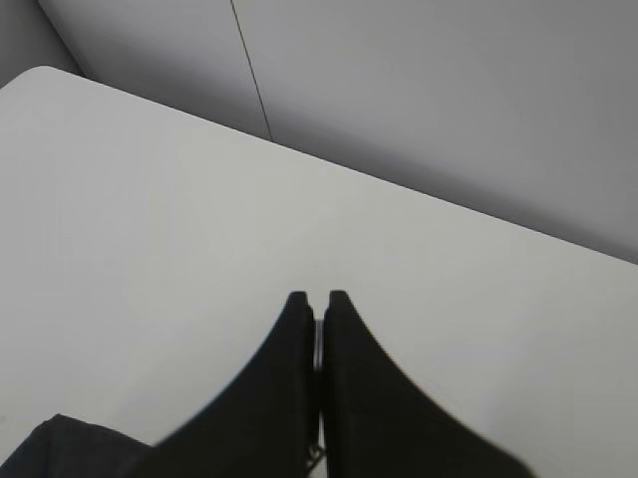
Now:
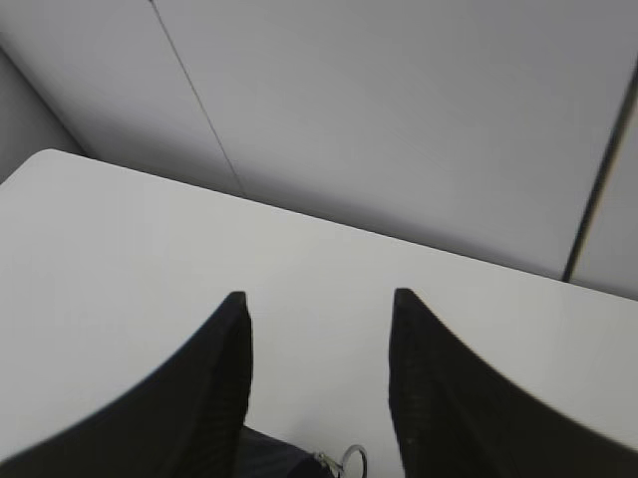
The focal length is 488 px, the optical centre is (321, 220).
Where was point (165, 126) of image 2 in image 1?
[185, 46]
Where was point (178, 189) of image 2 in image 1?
[193, 124]
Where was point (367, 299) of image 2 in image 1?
[421, 277]
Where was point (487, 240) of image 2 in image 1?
[583, 219]
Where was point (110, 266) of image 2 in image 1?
[103, 205]
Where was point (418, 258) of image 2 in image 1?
[488, 233]
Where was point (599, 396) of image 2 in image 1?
out of view
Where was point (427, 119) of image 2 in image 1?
[554, 38]
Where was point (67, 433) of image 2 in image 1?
on the gripper
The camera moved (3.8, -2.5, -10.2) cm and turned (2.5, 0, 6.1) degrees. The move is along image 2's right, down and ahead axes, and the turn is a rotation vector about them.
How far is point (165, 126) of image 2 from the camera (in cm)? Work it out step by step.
Match in image 1: (185, 46)
Lens distortion: small
Corrected for the turn = (185, 46) rotated by (-2.5, 0, -6.1) degrees = (171, 85)
Shift in y = 85 − 126 = -41 px
Pixels from centre = 85 − 220 = -135 px
Depth = (focal length × move down − pixels from centre × move ahead) / shift = (488 × (-2.5) − (-135) × (-10.2)) / (-41) = (-1220 − 1377) / (-41) = -2597 / (-41) = 63.3 cm
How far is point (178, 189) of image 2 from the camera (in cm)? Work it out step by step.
Match in image 1: (193, 124)
Lens distortion: small
Corrected for the turn = (193, 124) rotated by (-2.5, 0, -6.1) degrees = (186, 160)
Shift in y = 160 − 189 = -29 px
Pixels from centre = 160 − 220 = -60 px
Depth = (focal length × move down − pixels from centre × move ahead) / shift = (488 × (-2.5) − (-60) × (-10.2)) / (-29) = (-1220 − 612) / (-29) = -1832 / (-29) = 63.2 cm
